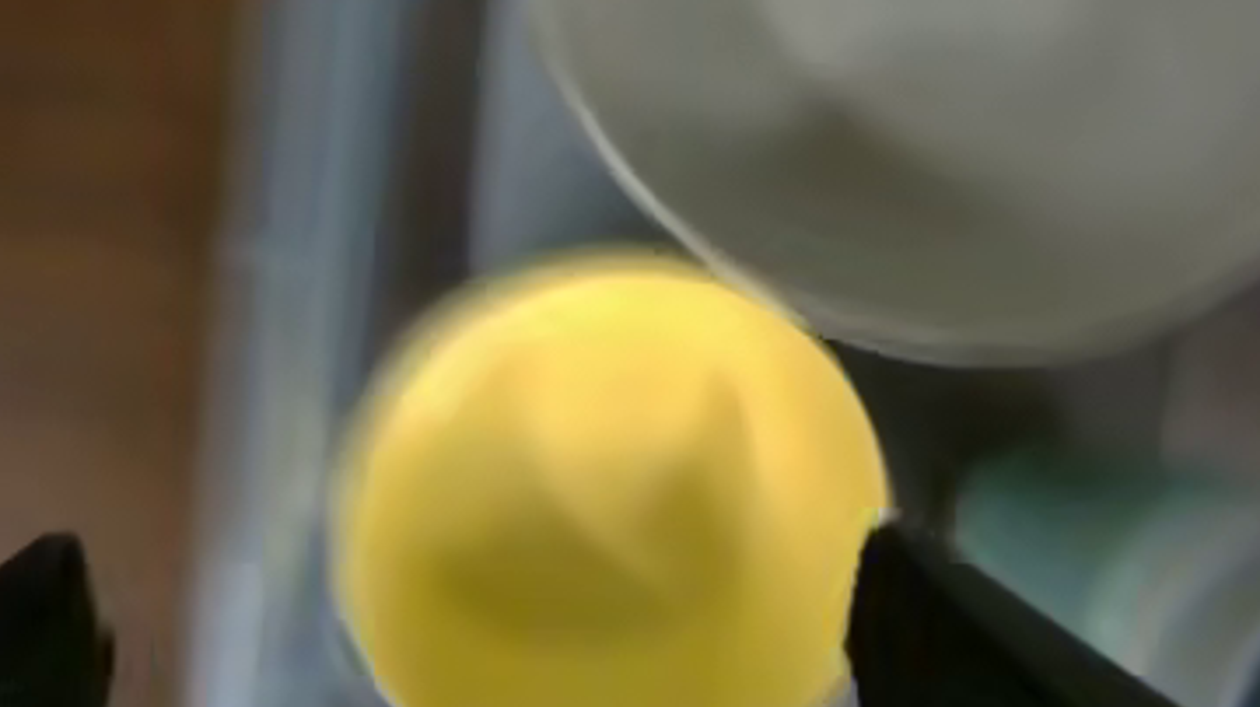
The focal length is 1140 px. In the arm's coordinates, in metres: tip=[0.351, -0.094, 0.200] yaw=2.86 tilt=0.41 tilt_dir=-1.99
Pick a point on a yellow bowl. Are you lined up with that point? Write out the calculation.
Yellow bowl: at (614, 495)
Spot straight below the gripper: (444, 317)
Gap right in the image ~ 0.044 m
Gap up in the image ~ -0.053 m
Image right, in the arm's axes = (cos(yaw), sin(yaw)) = (cos(2.86), sin(2.86)) = (-0.961, 0.278)
Image up, in the arm's axes = (-sin(yaw), cos(yaw)) = (-0.278, -0.961)
Move = gap right * image right + gap up * image up = 0.044 * (-0.961, 0.278) + (-0.053) * (-0.278, -0.961) = (-0.028, 0.063) m
Goal = tip + move = (0.351, -0.094) + (-0.028, 0.063) = (0.323, -0.031) m
Distance to move = sqrt((-0.028)**2 + 0.063**2) = 0.069 m
Lined up (within 0.02 m)? 0.069 >= 0.02, so no
